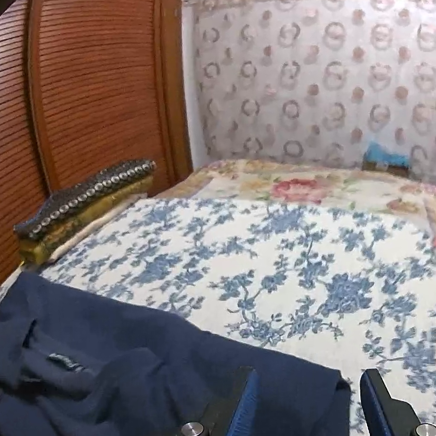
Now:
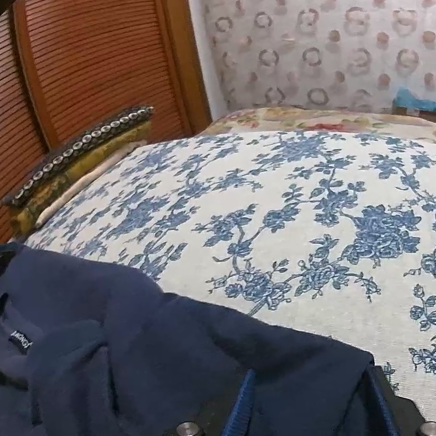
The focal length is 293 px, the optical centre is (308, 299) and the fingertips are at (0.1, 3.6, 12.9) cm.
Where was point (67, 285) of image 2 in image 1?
[109, 321]
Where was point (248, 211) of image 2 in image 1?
[249, 275]
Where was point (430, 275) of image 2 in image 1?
[377, 323]
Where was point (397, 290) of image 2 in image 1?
[354, 334]
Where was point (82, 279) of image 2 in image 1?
[123, 317]
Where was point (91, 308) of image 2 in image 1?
[136, 340]
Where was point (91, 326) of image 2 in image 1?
[146, 353]
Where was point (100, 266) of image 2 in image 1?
[136, 309]
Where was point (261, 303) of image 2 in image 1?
[265, 342]
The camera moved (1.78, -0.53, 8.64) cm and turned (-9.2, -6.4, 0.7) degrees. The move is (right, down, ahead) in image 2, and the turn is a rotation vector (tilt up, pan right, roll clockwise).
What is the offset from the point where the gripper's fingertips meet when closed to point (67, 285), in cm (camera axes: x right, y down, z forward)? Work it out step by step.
Match in image 1: (109, 321)
Lens distortion: too large to triangulate
Depth by eye ≈ 16.5 cm
Right of the camera ≈ -18.2 cm
Down from the camera ≈ -1.0 cm
From the fingertips = (right, down, depth) - fingertips = (-18.2, -1.0, 16.5) - (0.1, 3.6, 12.9) = (-18.3, -4.6, 3.6) cm
Between the fingers? no
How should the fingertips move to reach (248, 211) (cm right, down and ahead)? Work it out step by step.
Match in image 1: (249, 275)
Lens distortion: small
Corrected for the turn = (249, 275) rotated by (9.2, 6.4, -0.7) degrees = (281, 228)
Shift in x = 281 - 248 = 33 px
Pixels from centre = 281 - 308 = -27 px
Depth = (focal length · move right - pixels from centre · move ahead) / shift = (293 · 1.78 - (-27) · 8.64) / 33 = (521.54 - (-233.28)) / 33 = 754.82 / 33 = 22.9 cm
Right of the camera ≈ -4.9 cm
Down from the camera ≈ -7.2 cm
From the fingertips = (right, down, depth) - fingertips = (-4.9, -7.2, 22.9) - (0.1, 3.6, 12.9) = (-5.0, -10.8, 10.0) cm
Between the fingers? no
